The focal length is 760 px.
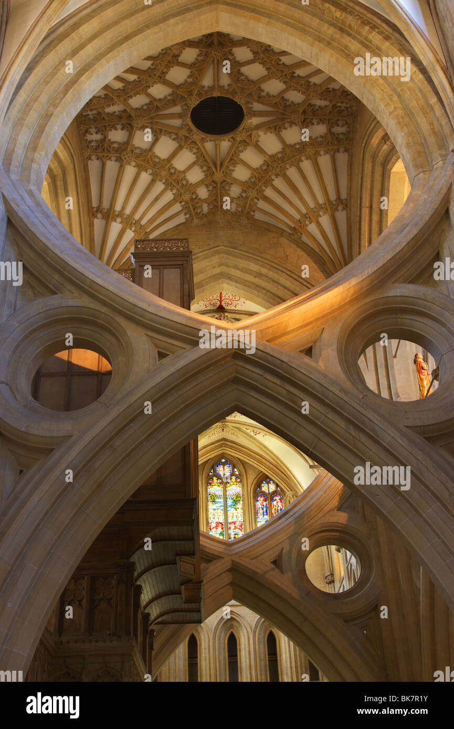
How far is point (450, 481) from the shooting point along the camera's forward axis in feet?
22.7

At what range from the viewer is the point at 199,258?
16547mm

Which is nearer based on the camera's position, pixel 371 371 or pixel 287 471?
pixel 371 371

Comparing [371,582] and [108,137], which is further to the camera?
[108,137]

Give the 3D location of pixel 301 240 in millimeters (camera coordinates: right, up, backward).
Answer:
(1623, 2703, -16641)

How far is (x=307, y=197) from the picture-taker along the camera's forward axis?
16219 millimetres

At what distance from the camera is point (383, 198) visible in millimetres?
14680

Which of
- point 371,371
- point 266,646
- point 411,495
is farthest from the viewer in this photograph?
point 266,646

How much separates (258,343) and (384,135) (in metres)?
7.72

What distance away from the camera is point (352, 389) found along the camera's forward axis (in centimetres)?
767

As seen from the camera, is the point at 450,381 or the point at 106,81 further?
the point at 106,81

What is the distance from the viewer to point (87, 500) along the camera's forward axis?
6992 millimetres

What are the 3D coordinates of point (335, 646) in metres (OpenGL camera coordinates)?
(1.54, -3.99, -10.81)

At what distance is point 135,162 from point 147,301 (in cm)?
828

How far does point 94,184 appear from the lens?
15.7 m

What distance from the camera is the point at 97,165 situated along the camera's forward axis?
15.6 meters

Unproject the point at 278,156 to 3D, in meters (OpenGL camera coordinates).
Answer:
(1.09, 4.36, -15.96)

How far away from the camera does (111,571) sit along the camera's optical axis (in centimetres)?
984

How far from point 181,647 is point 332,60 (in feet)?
45.5

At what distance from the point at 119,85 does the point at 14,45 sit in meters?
5.52

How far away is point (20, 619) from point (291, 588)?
20.0 ft

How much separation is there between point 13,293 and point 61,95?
114 inches

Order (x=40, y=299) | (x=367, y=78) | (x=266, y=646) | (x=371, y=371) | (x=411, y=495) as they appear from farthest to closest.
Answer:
(x=266, y=646) → (x=371, y=371) → (x=367, y=78) → (x=40, y=299) → (x=411, y=495)
